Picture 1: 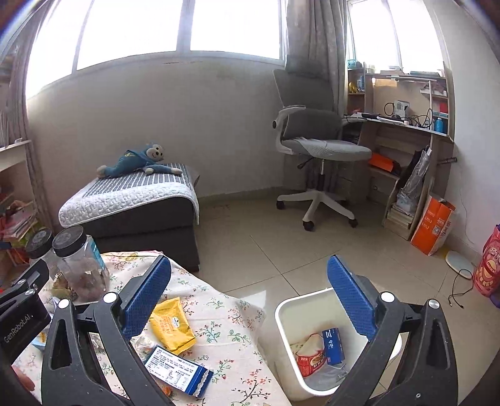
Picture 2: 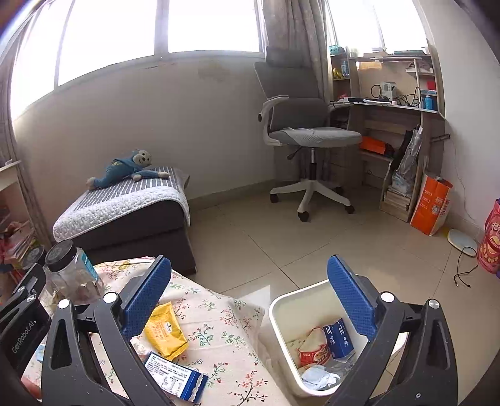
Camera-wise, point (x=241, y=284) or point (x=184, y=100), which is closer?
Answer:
point (x=241, y=284)
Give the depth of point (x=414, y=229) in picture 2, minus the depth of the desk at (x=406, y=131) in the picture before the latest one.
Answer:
-16.3 cm
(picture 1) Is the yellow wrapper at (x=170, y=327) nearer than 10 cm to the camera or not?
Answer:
no
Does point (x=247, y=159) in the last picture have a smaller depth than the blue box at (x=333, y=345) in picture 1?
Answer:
no
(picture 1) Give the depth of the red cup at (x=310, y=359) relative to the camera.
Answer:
about 35.2 cm
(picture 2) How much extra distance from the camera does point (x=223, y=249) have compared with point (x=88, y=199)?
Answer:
about 30.8 cm
